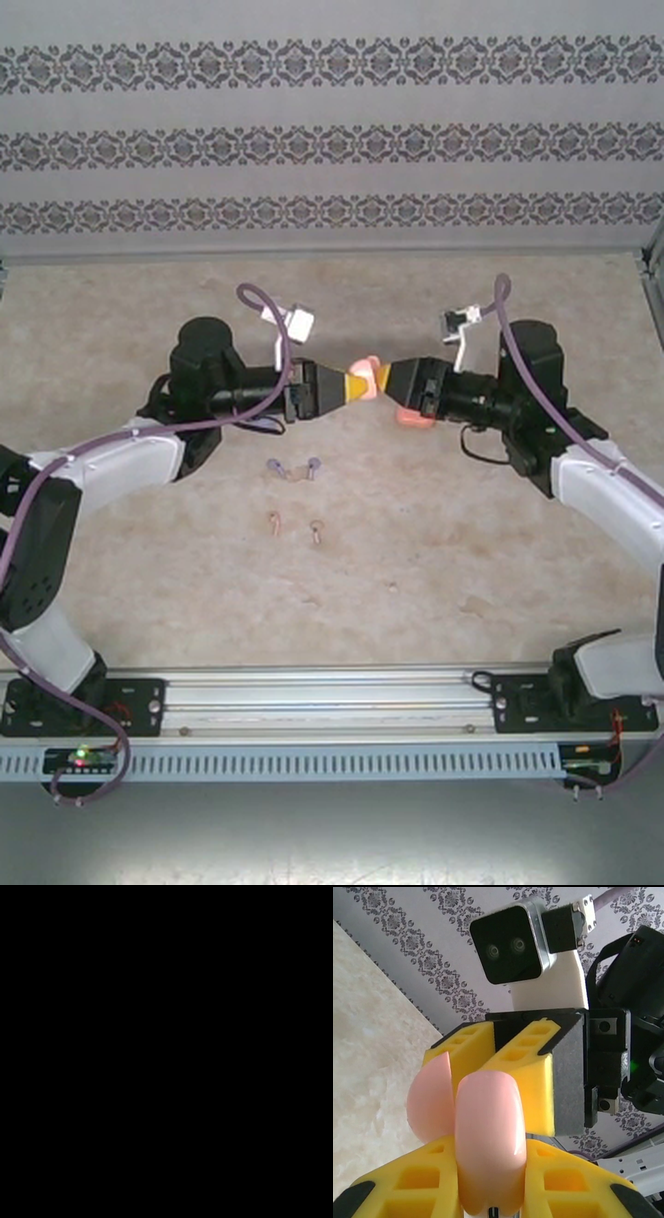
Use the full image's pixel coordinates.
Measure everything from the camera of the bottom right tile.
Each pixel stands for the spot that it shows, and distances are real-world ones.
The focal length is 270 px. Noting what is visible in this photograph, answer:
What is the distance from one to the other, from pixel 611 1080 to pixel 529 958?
0.082 meters

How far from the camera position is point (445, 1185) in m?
0.062

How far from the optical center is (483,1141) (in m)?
0.070

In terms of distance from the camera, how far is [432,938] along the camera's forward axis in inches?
24.04

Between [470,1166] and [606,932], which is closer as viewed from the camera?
[470,1166]

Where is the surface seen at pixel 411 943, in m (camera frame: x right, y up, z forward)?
(-0.200, 0.252, 0.619)

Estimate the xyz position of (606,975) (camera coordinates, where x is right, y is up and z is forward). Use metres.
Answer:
(0.084, 0.060, 0.215)

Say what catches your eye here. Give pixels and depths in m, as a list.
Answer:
- pale pink charging case (488, 1143): 0.069 m

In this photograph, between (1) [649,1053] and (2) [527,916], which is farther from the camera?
(1) [649,1053]

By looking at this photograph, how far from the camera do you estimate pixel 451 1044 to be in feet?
0.477

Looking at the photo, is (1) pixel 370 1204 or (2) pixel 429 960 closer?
(1) pixel 370 1204

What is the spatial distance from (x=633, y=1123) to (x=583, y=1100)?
0.709 metres

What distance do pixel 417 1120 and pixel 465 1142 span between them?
0.040 m

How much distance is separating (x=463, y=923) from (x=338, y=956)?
0.861 ft

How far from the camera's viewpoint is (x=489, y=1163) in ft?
0.225

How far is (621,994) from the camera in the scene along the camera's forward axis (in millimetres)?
202

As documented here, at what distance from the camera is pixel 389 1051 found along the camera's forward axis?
44.7 centimetres

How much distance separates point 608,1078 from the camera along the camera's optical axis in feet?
0.495
